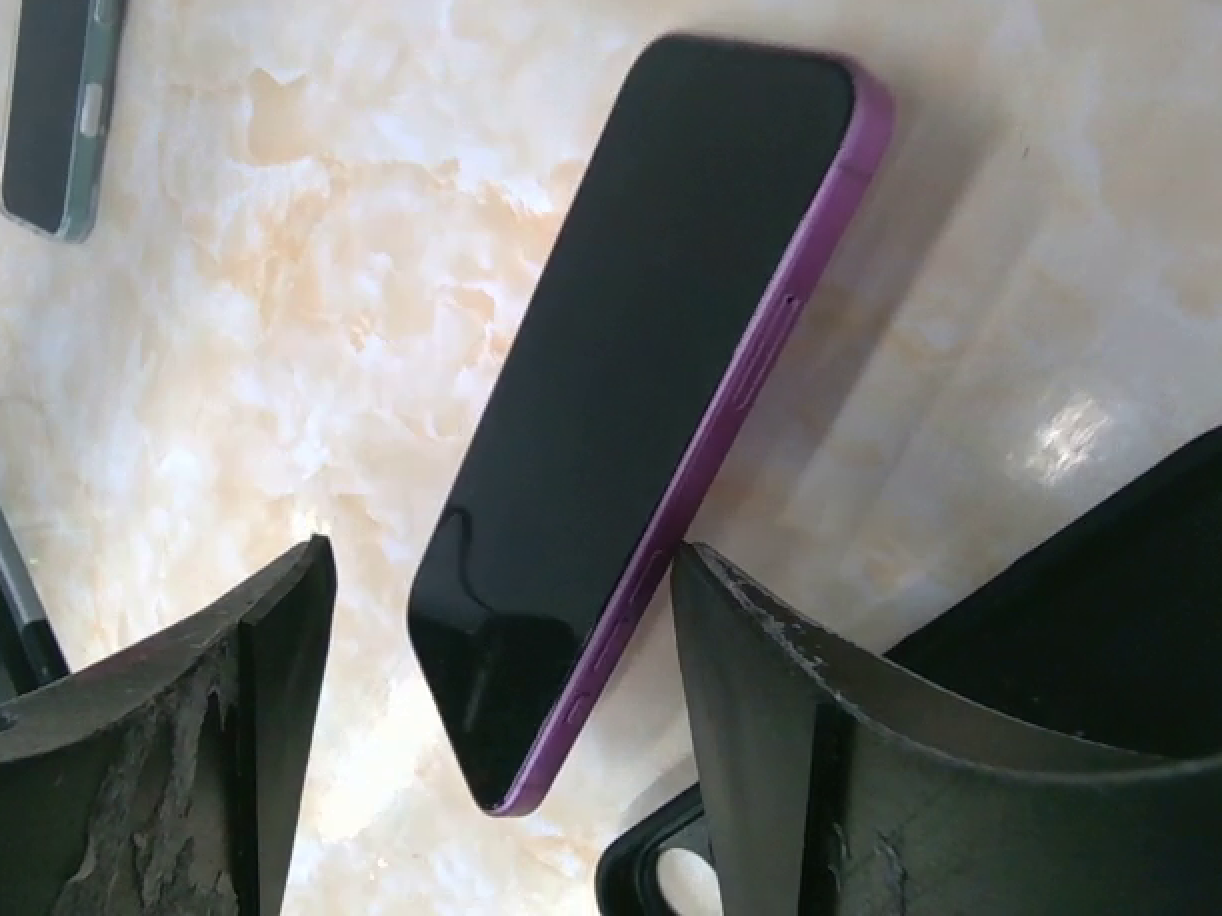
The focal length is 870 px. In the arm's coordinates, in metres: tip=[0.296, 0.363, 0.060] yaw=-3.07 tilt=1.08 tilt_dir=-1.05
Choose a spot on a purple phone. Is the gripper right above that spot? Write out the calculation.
Purple phone: pixel (747, 135)
Going straight down, the gripper lands at: (571, 554)
Gap right in the picture ≈ 0.037 m
Gap up in the picture ≈ 0.071 m
Picture right, in the arm's axes = (cos(yaw), sin(yaw)) = (cos(-3.07), sin(-3.07)) = (-0.997, -0.072)
Picture up, in the arm's axes = (-sin(yaw), cos(yaw)) = (0.072, -0.997)
Move = gap right * picture right + gap up * picture up = 0.037 * (-0.997, -0.072) + 0.071 * (0.072, -0.997) = (-0.032, -0.073) m
New position = tip + move = (0.296, 0.363) + (-0.032, -0.073) = (0.264, 0.290) m
Distance to move = sqrt((-0.032)^2 + (-0.073)^2) = 0.080 m
Lined up (within 0.02 m)? 0.080 >= 0.02, so no
